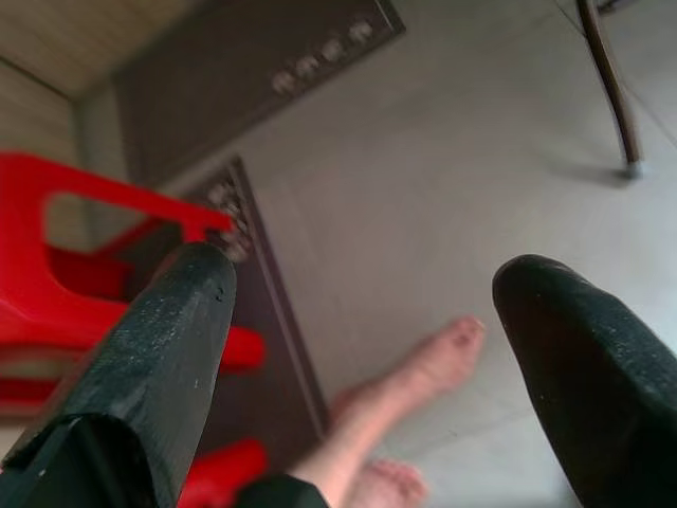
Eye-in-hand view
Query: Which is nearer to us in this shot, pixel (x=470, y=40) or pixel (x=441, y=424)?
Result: Pixel (x=441, y=424)
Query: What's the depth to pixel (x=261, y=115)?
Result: 0.91m
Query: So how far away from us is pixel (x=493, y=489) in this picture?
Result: 0.60m
